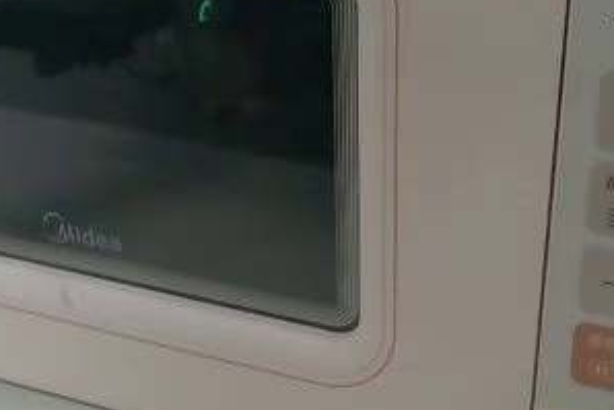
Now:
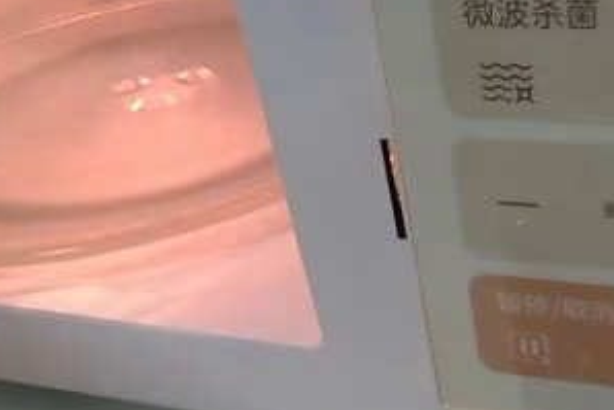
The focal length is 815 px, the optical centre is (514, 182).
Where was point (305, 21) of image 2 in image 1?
[513, 172]
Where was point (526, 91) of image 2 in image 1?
out of view
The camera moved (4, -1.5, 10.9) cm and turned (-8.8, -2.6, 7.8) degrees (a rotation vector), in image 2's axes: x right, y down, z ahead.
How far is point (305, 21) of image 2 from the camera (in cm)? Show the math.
Same point in image 1: (513, 172)
Lens distortion: small
Corrected for the turn = (513, 172) rotated by (8.8, 2.6, -7.8) degrees = (540, 44)
Shift in x = 540 - 305 = 235 px
Pixels from centre = 540 - 514 = 26 px
Depth = (focal length × move right - pixels from centre × move ahead) / shift = (815 × 4 - 26 × 10.9) / 235 = (3260 - 283.4) / 235 = 2976.6 / 235 = 12.7 cm
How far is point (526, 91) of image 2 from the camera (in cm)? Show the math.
Same point in image 1: out of view, so can't triangulate
Estimated depth ≈ 11.8 cm
